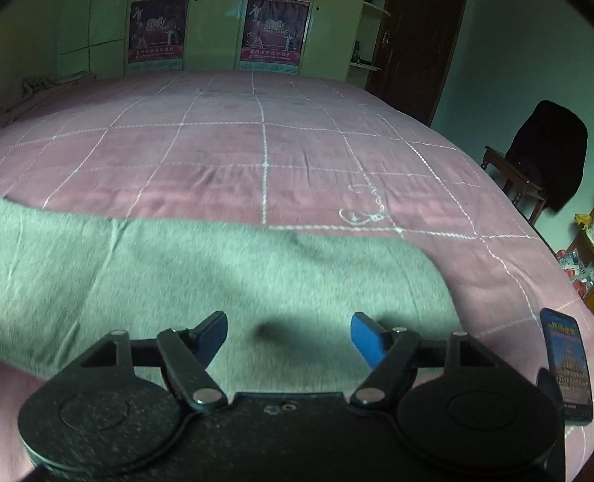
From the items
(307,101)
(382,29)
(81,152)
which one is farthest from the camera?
(382,29)

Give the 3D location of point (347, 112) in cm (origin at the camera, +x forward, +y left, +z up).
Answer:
(61.6, -12.9, 35.0)

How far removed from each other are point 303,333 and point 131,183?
0.888ft

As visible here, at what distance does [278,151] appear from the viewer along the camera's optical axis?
0.397 m

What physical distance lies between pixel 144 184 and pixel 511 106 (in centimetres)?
246.8

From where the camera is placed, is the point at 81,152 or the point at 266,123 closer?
the point at 81,152

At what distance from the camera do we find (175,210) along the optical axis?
0.262 metres

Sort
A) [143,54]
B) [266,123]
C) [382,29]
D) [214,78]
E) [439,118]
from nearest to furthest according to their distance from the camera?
[266,123]
[214,78]
[143,54]
[382,29]
[439,118]

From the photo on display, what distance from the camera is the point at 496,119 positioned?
1627 millimetres

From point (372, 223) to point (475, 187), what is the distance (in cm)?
31.0

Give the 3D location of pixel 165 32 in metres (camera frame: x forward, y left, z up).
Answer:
(1.197, 0.840, 1.417)

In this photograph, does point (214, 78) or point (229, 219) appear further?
point (214, 78)

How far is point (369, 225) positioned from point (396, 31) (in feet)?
8.087

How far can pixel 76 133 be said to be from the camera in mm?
401

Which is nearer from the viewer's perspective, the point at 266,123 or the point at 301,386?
the point at 301,386

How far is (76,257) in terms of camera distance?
0.186 meters

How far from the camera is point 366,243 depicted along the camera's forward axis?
0.801ft

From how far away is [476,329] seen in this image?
20.5 cm

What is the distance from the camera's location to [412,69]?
6.362 ft

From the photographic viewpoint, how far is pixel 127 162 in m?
0.325

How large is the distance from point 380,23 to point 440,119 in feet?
3.832

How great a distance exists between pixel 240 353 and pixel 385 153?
43.1 cm

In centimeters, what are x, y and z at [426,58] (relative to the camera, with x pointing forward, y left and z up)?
(185.9, -120.7, 179.1)
